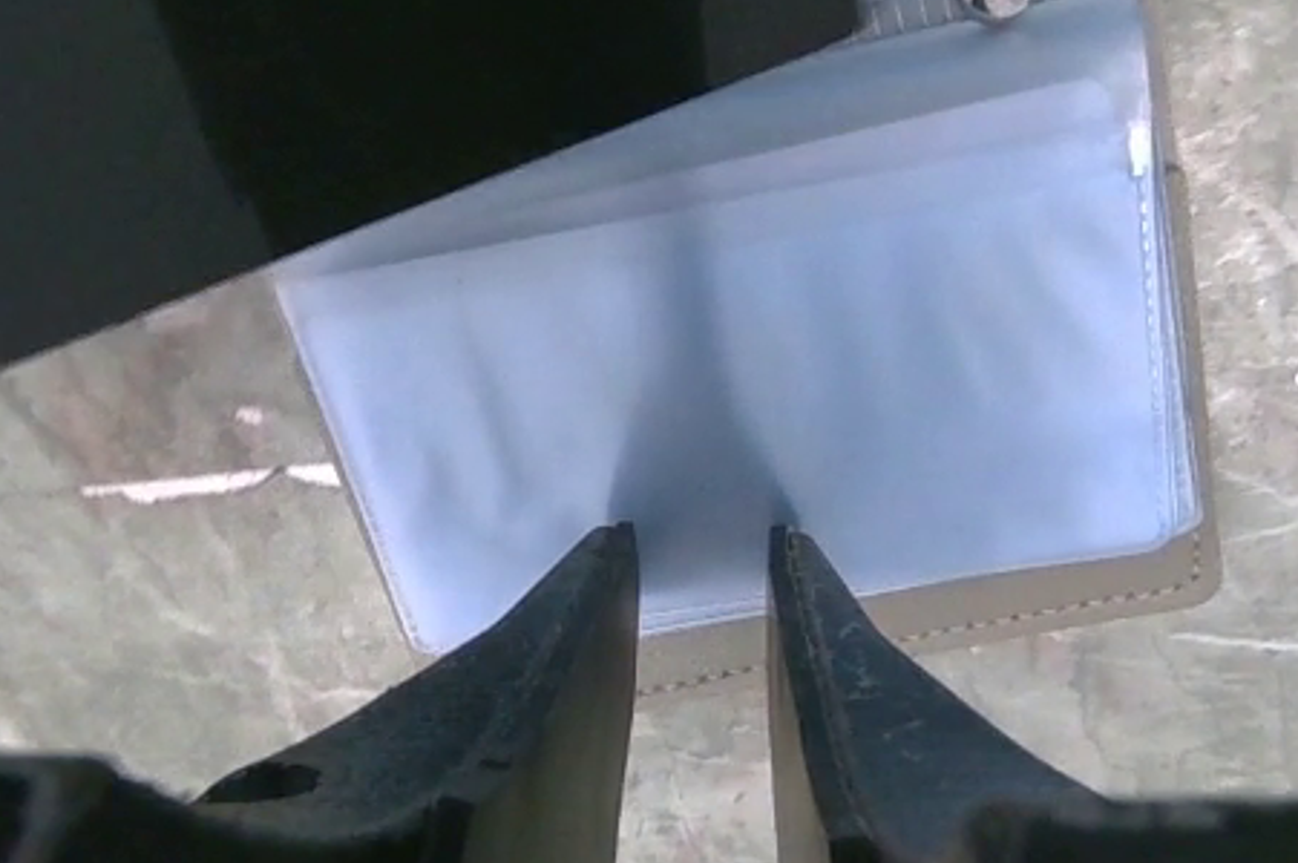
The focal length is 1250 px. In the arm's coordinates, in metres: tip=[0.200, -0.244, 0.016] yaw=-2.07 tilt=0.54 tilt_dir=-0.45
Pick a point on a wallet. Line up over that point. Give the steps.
Wallet: pixel (977, 375)
Spot straight below the gripper: (704, 547)
Gap right in the image: about 0.030 m
Gap up in the image: about 0.023 m
Image right, in the arm's axes = (cos(yaw), sin(yaw)) = (cos(-2.07), sin(-2.07)) = (-0.479, -0.878)
Image up, in the arm's axes = (-sin(yaw), cos(yaw)) = (0.878, -0.479)
Move = gap right * image right + gap up * image up = 0.030 * (-0.479, -0.878) + 0.023 * (0.878, -0.479) = (0.006, -0.037) m
Target = tip + move = (0.200, -0.244) + (0.006, -0.037) = (0.206, -0.281) m
Distance to move = sqrt(0.006^2 + (-0.037)^2) = 0.037 m
Lined up before moving (within 0.02 m)? 0.037 >= 0.02, so no
